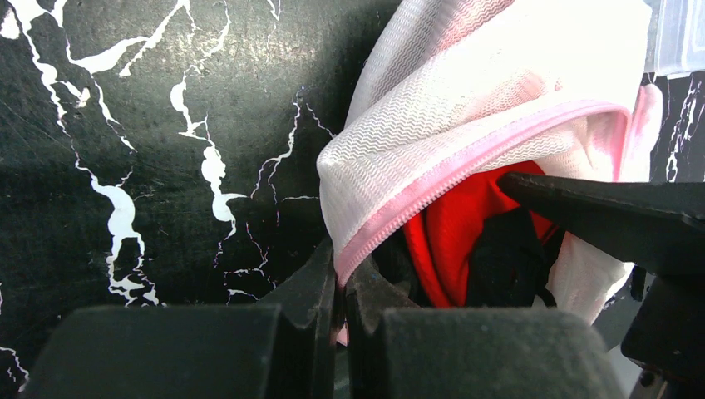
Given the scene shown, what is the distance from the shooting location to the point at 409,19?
12.5cm

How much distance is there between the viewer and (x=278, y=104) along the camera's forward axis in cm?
14.1

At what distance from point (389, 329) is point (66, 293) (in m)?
0.13

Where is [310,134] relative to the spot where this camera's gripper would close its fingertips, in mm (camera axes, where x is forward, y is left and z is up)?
(0, 12, 46)

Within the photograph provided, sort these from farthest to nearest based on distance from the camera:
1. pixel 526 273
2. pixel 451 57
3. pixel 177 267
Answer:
1. pixel 526 273
2. pixel 177 267
3. pixel 451 57

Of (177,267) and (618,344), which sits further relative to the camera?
(618,344)

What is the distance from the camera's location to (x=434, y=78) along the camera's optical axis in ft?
0.35

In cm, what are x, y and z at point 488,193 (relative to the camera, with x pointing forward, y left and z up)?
(15.6, -6.2, 0.4)

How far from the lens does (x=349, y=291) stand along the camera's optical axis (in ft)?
0.30

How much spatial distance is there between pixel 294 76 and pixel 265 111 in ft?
0.06

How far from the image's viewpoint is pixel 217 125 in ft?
0.43

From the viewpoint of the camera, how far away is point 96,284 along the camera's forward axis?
0.12 meters

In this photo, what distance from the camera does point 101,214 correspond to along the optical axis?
11.7cm

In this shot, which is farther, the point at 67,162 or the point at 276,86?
the point at 276,86

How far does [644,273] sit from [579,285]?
0.805ft

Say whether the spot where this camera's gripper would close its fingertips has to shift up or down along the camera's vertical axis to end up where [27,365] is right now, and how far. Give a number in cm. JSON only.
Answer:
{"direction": "down", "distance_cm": 3.5}

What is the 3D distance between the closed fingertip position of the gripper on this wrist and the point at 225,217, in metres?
0.05

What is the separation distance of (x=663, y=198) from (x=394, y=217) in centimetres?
9.6

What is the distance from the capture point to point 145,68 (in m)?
0.12

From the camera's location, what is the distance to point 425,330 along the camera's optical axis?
0.03 m

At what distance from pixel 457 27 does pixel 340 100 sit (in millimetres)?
57

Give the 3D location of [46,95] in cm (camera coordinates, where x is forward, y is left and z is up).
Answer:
(10.5, 8.9, 3.2)

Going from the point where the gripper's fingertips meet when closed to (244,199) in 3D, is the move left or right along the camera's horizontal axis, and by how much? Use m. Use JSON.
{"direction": "left", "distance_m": 0.037}

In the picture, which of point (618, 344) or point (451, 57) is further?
point (618, 344)

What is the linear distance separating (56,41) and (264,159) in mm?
72

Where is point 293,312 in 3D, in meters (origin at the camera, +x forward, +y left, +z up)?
(0.074, 0.011, -0.023)

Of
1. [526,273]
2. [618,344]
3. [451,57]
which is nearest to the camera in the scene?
[451,57]
